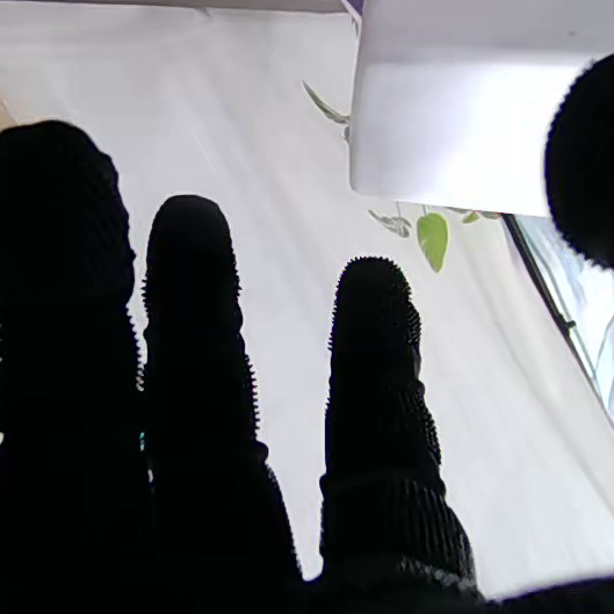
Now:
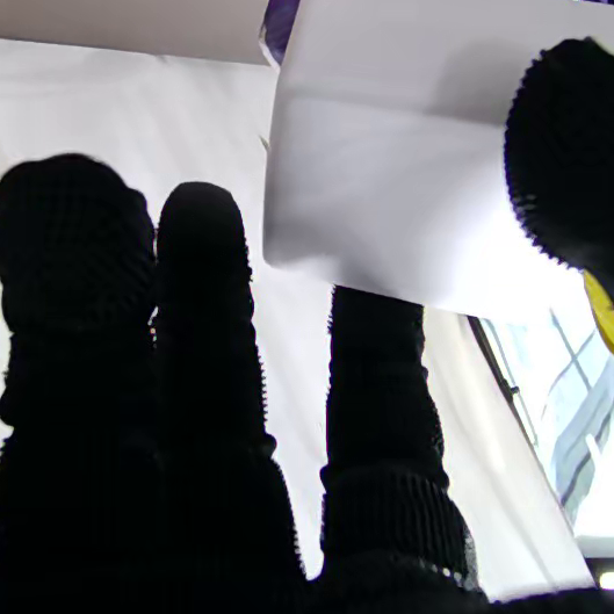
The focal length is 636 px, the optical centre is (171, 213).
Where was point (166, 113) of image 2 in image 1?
[214, 66]
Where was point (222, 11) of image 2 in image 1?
out of view
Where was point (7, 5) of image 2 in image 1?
out of view
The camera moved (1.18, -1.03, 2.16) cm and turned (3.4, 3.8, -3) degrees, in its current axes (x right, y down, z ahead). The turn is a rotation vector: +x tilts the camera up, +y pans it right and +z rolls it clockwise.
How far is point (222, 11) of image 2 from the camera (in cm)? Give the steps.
Same point in image 1: out of view, so can't triangulate
Estimated depth ≈ 62.6 cm
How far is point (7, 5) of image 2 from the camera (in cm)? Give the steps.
Same point in image 1: out of view, so can't triangulate
Estimated depth ≈ 48.1 cm
